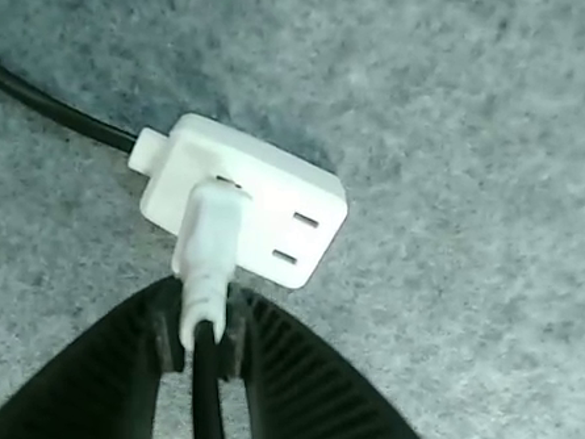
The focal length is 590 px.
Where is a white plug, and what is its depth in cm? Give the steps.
Location: (210, 235)
Opposite edges: (185, 350), (222, 181)
Size in pixels = sqrt((222 - 185)^2 + (350 - 181)^2) = 173 px
Physical size: about 3.7 cm
Distance = focal length * physical size / size in pixels = 590 * 3.7 / 173 = 12.6 cm
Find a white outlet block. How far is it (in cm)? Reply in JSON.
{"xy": [267, 209], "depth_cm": 13.5}
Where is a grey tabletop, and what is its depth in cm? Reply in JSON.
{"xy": [496, 111], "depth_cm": 14.0}
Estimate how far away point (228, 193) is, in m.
0.128
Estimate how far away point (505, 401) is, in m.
0.184
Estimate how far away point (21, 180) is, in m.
0.146
